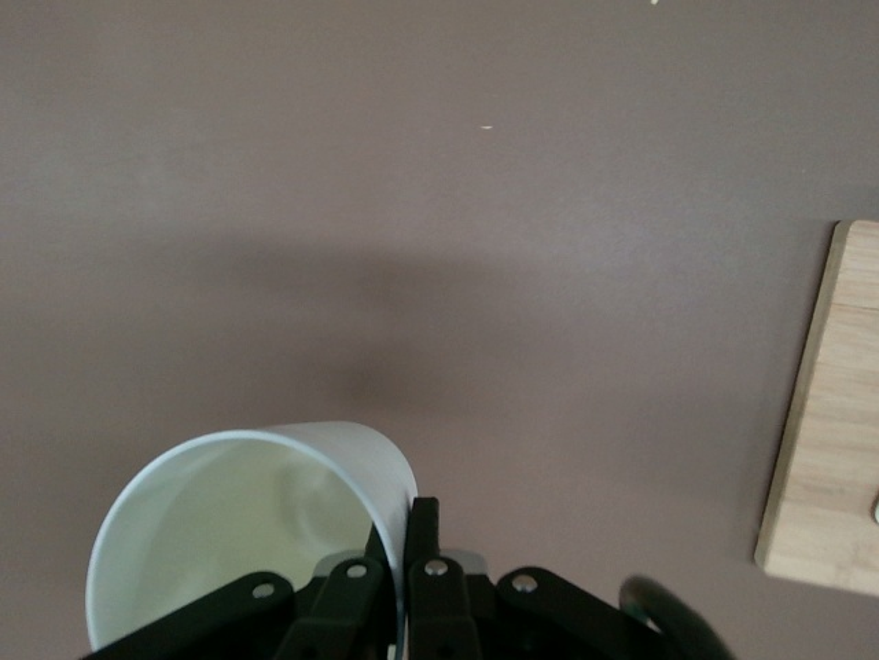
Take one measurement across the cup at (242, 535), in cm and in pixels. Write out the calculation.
Actual size ≈ 7.5 cm
Endpoints: (98, 535), (404, 535)
Apparent size = 404 - 98 = 306 px
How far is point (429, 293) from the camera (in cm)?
36.3
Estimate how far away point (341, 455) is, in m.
0.130
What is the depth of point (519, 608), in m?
0.103
